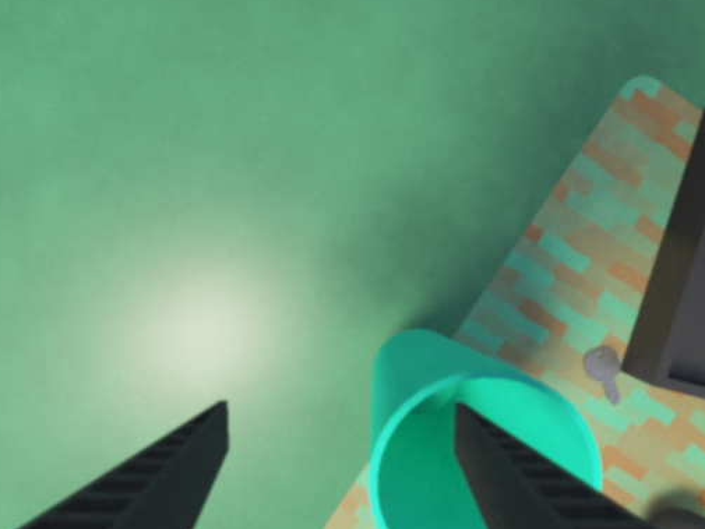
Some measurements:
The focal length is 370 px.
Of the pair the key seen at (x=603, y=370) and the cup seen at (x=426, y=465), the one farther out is the key.
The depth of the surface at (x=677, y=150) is 0.248 meters.
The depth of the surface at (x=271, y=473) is 0.250 meters.
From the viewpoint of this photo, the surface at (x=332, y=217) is 0.240 meters away.
